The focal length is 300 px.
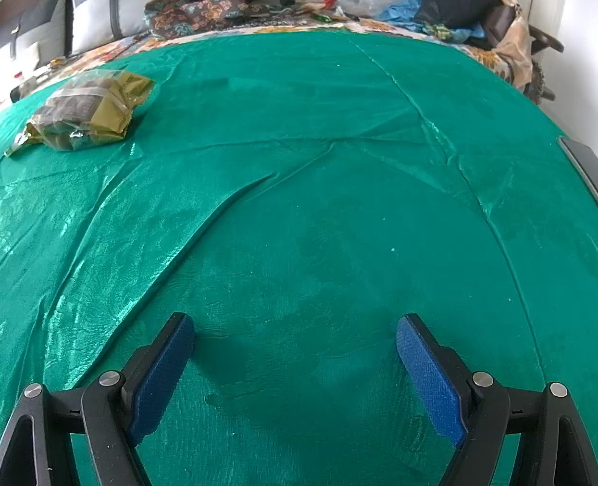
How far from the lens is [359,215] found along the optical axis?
0.155 m

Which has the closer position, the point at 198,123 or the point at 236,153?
the point at 236,153

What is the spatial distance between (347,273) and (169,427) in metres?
0.102

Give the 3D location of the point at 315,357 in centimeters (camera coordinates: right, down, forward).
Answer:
(0.7, 4.5, 11.1)

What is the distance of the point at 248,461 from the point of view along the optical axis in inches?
3.38

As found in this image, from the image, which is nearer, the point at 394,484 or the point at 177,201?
the point at 394,484

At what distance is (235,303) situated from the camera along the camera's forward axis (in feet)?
0.411

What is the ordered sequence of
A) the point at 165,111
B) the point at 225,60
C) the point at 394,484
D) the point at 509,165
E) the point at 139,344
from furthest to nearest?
the point at 225,60, the point at 165,111, the point at 509,165, the point at 139,344, the point at 394,484

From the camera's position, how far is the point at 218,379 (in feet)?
0.345

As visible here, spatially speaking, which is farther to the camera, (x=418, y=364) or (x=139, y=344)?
(x=139, y=344)

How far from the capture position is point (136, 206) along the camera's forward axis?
0.160 meters

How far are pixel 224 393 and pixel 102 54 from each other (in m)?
1.144

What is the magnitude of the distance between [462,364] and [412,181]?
0.123 m

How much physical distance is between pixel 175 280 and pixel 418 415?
122 millimetres

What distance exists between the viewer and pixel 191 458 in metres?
0.085

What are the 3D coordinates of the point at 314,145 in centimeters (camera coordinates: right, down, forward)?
(1.0, -6.5, 19.2)

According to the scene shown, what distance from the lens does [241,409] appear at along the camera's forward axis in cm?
9.8

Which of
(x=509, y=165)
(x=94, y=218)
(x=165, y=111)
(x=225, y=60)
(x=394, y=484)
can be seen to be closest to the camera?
(x=394, y=484)

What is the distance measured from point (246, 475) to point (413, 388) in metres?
0.073

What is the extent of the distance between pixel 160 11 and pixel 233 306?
42.02 inches

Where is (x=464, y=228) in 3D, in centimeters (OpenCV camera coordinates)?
(9.4, -0.8, 15.0)

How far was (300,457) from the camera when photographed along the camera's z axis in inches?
3.44

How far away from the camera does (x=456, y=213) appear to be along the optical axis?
157mm
